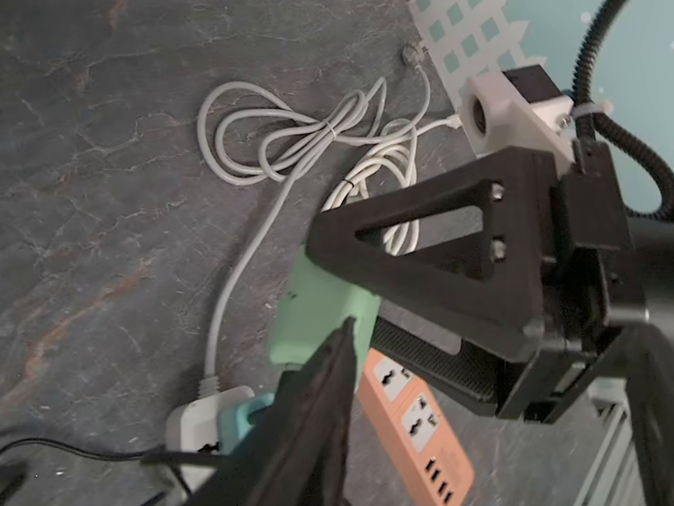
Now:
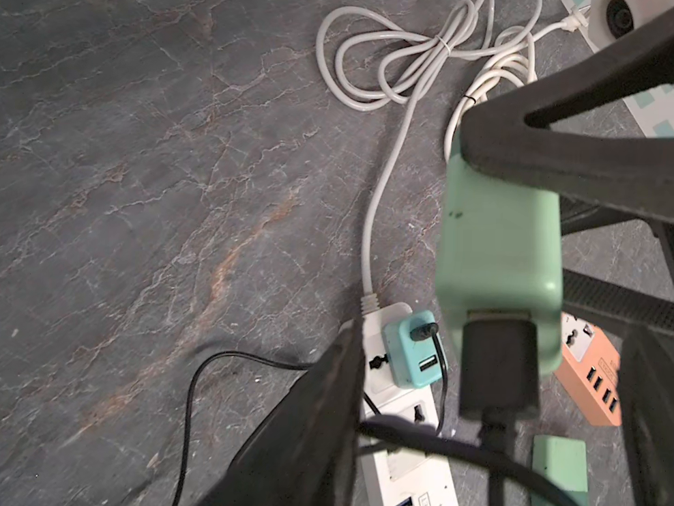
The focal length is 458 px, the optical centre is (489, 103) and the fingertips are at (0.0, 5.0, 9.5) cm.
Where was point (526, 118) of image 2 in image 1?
[357, 231]
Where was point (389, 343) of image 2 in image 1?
[223, 429]
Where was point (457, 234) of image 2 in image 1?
[289, 314]
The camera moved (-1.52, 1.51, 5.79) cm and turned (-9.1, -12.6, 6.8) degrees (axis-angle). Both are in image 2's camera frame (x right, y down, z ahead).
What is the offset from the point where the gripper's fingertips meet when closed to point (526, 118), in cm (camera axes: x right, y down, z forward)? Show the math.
In image 1: (357, 231)
Lens distortion: small
With the camera's turn undone = (357, 231) rotated by (9.1, 12.6, -6.8) degrees = (474, 160)
Disparity in x = 474 - 526 = -52 px
Pixels from centre = 474 - 489 = -15 px
Depth = (focal length * move right - pixels from centre * move ahead) / disparity = (458 * (-1.52) - (-15) * 5.79) / (-52) = (-696.16 - (-86.85)) / (-52) = -609.31 / (-52) = 11.7 cm
Right of the camera = (x - centre x) * depth / focal length = (526 - 489) * 11.7 / 458 = 0.9 cm
Down from the camera = (y - centre y) * depth / focal length = (118 - 103) * 11.7 / 458 = 0.4 cm
From the fingertips = (right, down, depth) - fingertips = (0.9, 0.4, 11.7) - (0.0, 5.0, 9.5) = (0.9, -4.6, 2.2) cm
If I closed now, would that point be between the fingertips? no
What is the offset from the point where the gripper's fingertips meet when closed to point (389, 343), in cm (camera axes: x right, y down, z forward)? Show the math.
In image 1: (223, 429)
Lens distortion: small, but non-square pixels can throw off triangulation
Estimated depth: about 31.6 cm
Right of the camera: about -7.0 cm
Down from the camera: about 15.5 cm
From the fingertips = (right, down, depth) - fingertips = (-7.0, 15.5, 31.6) - (0.0, 5.0, 9.5) = (-7.0, 10.5, 22.1) cm
If I closed now, would that point be between the fingertips? no
